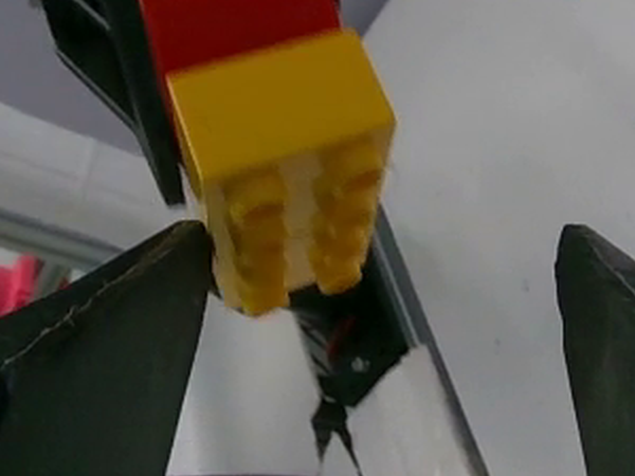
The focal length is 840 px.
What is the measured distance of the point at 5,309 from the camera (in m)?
1.443

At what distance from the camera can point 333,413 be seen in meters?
0.661

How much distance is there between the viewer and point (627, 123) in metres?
0.484

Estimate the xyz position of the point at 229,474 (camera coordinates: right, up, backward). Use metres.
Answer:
(-0.076, -0.209, -0.788)

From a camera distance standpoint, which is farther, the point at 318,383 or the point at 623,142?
the point at 318,383

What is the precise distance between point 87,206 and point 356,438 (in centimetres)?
25.0

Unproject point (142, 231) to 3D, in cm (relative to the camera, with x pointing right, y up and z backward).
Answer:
(-11.7, 0.6, -58.5)

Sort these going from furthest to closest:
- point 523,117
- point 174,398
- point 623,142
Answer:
point 523,117
point 623,142
point 174,398

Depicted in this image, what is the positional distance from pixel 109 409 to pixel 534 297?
43.5 cm

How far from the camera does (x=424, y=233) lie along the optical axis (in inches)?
25.09

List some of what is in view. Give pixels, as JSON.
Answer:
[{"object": "yellow brick", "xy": [284, 159]}]

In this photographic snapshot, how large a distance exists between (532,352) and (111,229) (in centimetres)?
28.7

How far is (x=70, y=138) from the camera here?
563 millimetres

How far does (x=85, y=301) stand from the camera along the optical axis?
0.107 meters

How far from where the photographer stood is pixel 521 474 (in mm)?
481

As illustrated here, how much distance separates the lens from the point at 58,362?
9.3cm

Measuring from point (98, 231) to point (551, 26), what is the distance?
346 mm
